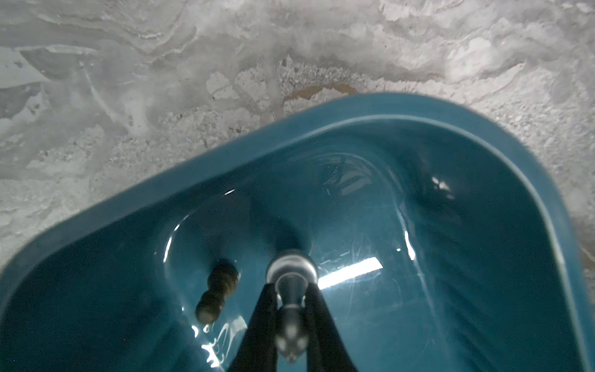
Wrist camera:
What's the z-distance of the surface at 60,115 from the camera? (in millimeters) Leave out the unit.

111

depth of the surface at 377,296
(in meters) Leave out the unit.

0.129

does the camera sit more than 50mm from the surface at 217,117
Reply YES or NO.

YES

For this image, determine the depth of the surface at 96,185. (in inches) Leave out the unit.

4.7

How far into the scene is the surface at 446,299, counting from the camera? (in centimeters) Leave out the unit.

12.4

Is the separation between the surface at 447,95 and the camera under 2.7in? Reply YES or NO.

NO

